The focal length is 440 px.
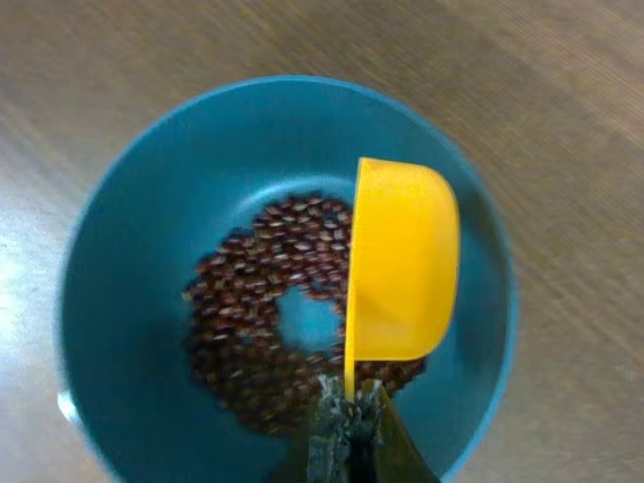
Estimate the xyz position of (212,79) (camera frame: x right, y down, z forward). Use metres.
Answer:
(-0.072, -0.108, 0.298)

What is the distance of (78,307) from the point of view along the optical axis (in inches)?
7.05

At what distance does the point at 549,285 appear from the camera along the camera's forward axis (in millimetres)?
231

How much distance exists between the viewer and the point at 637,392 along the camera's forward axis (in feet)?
0.697

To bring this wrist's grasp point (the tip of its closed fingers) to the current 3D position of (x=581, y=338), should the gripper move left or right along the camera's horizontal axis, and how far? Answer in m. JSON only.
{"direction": "right", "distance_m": 0.132}

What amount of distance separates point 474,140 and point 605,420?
0.554 feet

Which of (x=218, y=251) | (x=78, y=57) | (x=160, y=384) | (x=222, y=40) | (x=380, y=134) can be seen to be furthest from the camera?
(x=78, y=57)

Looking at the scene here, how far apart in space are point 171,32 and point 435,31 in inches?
7.16

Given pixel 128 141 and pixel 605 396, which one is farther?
pixel 128 141

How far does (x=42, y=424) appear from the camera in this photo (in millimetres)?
279

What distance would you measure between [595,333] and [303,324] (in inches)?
6.13

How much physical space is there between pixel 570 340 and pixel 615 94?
0.478 ft

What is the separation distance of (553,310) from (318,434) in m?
0.205

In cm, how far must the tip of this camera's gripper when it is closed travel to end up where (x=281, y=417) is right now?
12.4

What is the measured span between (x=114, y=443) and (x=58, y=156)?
22.3cm

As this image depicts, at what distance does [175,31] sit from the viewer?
1.020ft

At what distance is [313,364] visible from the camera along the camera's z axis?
0.208 m

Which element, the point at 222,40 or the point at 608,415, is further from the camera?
the point at 222,40

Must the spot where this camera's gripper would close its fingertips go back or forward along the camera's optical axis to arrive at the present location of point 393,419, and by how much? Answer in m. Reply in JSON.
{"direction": "back", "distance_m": 0.022}

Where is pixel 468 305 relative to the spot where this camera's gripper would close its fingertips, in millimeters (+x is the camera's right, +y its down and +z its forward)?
(51, -9, 76)

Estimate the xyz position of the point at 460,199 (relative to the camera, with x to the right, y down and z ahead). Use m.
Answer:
(0.052, -0.016, 0.158)

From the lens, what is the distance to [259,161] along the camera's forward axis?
0.691 feet

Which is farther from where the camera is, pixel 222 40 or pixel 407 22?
pixel 222 40

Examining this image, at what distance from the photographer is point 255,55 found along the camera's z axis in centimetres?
29.4

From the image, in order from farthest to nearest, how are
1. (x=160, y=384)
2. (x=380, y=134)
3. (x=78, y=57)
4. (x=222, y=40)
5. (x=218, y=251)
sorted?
(x=78, y=57)
(x=222, y=40)
(x=218, y=251)
(x=160, y=384)
(x=380, y=134)

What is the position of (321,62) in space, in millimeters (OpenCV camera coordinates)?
(0, -116, 283)

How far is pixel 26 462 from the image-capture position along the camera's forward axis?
0.277 metres
